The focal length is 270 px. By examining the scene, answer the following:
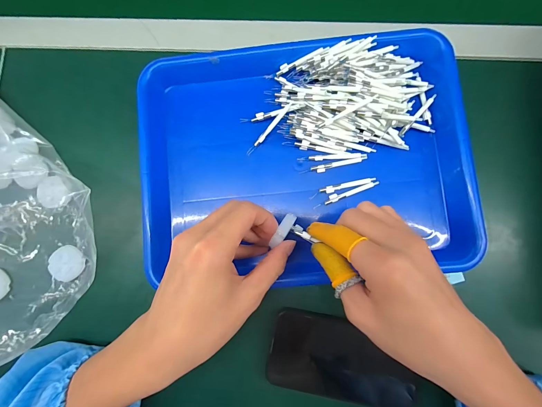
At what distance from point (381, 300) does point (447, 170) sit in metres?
0.184

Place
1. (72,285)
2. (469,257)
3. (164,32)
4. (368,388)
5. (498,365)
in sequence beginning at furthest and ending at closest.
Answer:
(164,32), (368,388), (72,285), (469,257), (498,365)

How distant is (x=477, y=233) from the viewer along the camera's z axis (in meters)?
0.256

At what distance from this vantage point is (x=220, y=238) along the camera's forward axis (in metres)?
0.183

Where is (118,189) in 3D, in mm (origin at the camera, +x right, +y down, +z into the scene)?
(-176, -16, 307)

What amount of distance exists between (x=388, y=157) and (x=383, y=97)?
61 mm

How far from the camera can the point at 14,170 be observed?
0.978 ft

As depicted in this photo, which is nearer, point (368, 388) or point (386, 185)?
point (386, 185)

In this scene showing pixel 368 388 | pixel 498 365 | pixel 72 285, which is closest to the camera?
pixel 498 365

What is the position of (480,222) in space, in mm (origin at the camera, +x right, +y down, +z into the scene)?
(200, 18, 256)

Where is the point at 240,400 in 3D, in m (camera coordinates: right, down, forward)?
(-0.034, 0.219, 0.298)

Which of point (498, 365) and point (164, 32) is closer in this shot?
point (498, 365)

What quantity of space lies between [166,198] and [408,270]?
0.235m

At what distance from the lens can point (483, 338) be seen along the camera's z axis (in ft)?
0.585

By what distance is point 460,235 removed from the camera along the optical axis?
0.267 m

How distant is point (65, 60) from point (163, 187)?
211 mm

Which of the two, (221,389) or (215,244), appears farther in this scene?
(221,389)

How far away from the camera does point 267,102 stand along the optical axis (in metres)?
0.296

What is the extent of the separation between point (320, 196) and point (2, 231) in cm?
35.6

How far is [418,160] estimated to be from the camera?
29.0cm

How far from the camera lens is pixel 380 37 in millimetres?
271

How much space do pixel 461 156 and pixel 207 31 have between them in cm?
47.3

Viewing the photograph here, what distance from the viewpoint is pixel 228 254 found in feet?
0.605
